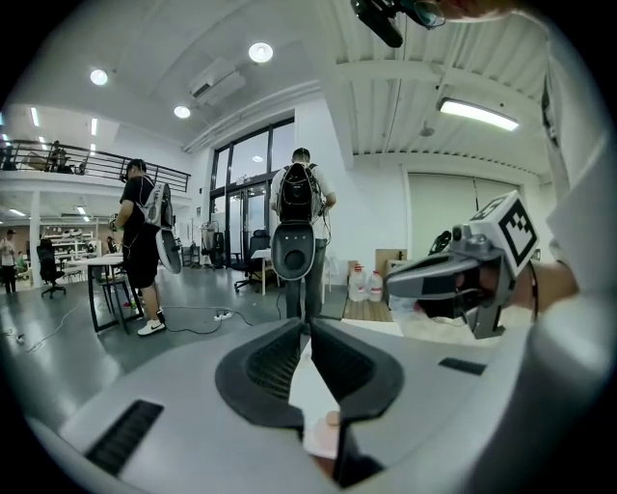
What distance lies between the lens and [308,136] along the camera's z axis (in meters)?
3.04

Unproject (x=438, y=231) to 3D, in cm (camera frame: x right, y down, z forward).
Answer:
(273.9, -31.8, 246.0)

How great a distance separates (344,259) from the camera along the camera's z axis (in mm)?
2972

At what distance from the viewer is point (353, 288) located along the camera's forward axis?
2.39 meters

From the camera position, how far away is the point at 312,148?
3.02m

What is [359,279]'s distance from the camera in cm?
237.2

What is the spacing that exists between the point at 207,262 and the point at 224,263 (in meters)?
0.65

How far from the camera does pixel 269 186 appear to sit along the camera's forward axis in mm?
3803

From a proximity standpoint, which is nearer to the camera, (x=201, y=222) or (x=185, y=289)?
(x=185, y=289)

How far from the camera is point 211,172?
14.859 feet

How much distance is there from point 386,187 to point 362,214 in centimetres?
74.6

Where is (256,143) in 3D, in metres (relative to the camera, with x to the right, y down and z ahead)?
(-1.663, -3.344, 4.006)

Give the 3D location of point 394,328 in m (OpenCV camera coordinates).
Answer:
(0.437, 0.417, 0.614)

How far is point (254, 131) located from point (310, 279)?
5265mm

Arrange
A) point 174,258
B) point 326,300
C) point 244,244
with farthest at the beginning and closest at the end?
point 244,244 > point 326,300 > point 174,258

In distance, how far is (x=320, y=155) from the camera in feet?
9.77

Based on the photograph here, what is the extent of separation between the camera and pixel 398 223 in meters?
2.60

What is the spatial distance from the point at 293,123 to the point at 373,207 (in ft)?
11.32

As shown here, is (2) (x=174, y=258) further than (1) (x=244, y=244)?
No

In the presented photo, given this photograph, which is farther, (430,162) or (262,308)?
(430,162)

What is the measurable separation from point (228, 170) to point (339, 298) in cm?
518.7

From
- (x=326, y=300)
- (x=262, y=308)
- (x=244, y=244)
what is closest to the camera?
(x=262, y=308)

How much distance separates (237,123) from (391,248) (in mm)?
5849
